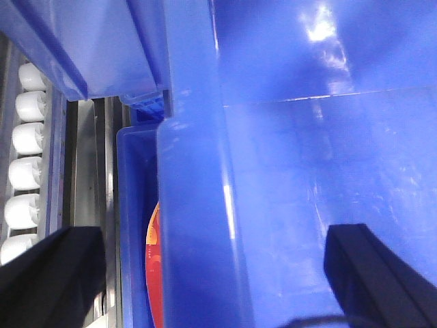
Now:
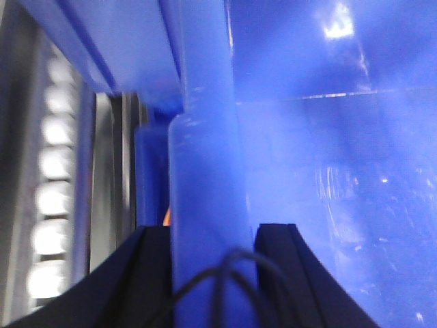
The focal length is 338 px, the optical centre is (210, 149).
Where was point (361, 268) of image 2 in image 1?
hidden
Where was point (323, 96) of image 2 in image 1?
[308, 97]
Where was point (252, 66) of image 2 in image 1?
[232, 70]
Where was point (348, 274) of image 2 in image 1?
hidden
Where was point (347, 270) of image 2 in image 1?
hidden
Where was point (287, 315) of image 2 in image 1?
on the gripper
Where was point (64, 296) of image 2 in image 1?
on the gripper
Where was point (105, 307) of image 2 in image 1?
on the gripper
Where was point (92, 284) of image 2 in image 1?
on the gripper
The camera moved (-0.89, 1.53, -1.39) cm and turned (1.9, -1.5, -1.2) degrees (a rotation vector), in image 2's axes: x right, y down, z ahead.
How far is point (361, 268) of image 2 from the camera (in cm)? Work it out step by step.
Same point in image 1: hidden, so can't triangulate
Depth ≈ 25.8 cm
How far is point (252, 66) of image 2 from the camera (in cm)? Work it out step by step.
Same point in image 1: (232, 70)
Lens distortion: small
Without the rotation = (232, 70) rotated by (-1.9, 1.5, 1.2) degrees = (242, 82)
Disparity in y = 82 - 66 = 16 px
Pixels from centre = 82 - 149 = -67 px
Depth = (focal length · move down - pixels from centre · move ahead) / disparity = (338 · 1.53 - (-67) · (-1.39)) / 16 = (517.14 - 93.13) / 16 = 424.01 / 16 = 26.5 cm
